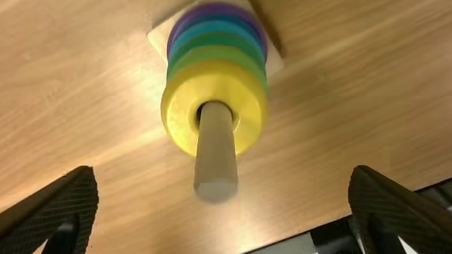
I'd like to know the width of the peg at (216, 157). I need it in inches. The peg at (216, 157): about 0.5 inches.
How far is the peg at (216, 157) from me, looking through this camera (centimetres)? Roughly 10.0 centimetres.
